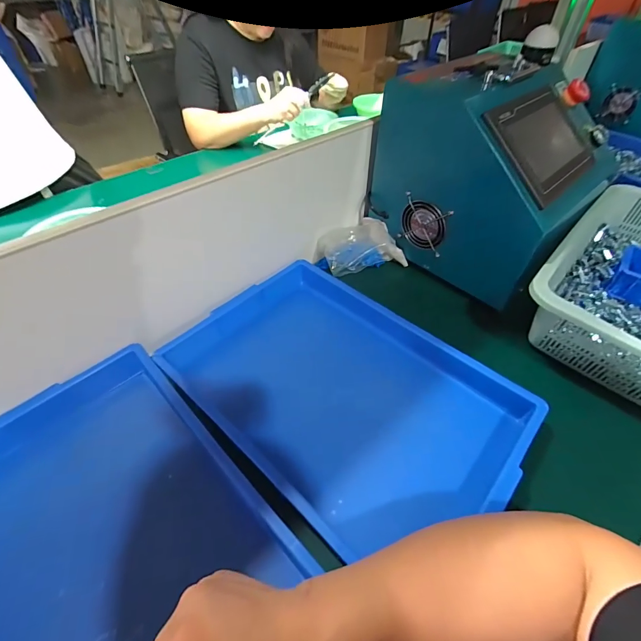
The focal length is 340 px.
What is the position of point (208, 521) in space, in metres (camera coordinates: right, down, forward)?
(-0.122, 0.218, 0.374)

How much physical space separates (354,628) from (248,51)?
128.5 centimetres

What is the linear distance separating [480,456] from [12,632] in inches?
20.09

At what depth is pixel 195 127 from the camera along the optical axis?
1.005 meters

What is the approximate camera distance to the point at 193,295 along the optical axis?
53.9cm

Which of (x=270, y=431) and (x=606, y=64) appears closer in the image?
(x=270, y=431)

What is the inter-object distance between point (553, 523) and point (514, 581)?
56 millimetres

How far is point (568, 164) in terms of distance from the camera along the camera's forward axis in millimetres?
495

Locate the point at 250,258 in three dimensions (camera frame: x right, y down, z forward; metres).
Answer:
(-0.120, -0.108, 0.596)

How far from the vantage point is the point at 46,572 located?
36.9 cm

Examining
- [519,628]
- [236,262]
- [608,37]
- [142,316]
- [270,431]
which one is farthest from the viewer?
[608,37]

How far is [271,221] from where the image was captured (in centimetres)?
59.0

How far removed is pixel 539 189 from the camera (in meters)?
0.454

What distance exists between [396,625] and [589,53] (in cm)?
144.8

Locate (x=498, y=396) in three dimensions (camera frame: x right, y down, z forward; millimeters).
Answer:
(229, 98, 443)

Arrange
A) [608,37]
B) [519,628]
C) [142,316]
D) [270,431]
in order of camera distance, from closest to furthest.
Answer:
[519,628] → [270,431] → [142,316] → [608,37]

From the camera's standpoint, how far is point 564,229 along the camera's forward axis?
51.9 cm

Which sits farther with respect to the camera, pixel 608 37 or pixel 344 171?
pixel 608 37

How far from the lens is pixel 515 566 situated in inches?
9.98

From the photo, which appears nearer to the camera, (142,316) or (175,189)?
(175,189)

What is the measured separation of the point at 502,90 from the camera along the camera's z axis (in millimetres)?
481

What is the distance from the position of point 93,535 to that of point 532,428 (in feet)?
1.726

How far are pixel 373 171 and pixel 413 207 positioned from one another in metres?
0.099
